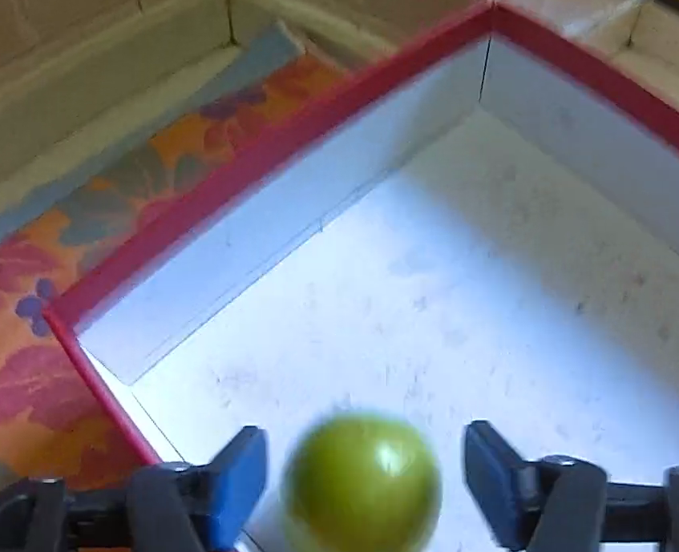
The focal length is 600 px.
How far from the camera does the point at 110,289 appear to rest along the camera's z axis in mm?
187

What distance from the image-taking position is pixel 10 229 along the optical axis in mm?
277

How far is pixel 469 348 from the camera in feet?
0.752

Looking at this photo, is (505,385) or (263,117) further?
(263,117)

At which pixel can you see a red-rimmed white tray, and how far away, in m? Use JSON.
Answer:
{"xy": [666, 126], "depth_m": 0.210}

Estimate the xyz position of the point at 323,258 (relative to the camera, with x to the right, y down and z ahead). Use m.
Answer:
(-0.007, -0.007, 0.252)

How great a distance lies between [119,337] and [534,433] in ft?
0.509

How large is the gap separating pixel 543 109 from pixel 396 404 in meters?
0.150

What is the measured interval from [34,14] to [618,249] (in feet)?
1.084

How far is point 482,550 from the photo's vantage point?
0.617 ft

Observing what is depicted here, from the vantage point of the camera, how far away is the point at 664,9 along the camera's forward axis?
403mm

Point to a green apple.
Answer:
(361, 494)

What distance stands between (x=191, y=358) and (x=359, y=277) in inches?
2.98

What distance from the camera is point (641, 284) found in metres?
0.239

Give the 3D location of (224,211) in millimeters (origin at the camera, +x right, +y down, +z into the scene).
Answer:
(-40, -23, 209)

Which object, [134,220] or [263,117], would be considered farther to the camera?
[263,117]

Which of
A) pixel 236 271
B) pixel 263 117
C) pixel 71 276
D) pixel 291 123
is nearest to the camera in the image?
pixel 291 123

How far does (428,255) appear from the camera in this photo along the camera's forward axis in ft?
0.824

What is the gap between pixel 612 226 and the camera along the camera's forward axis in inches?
10.01
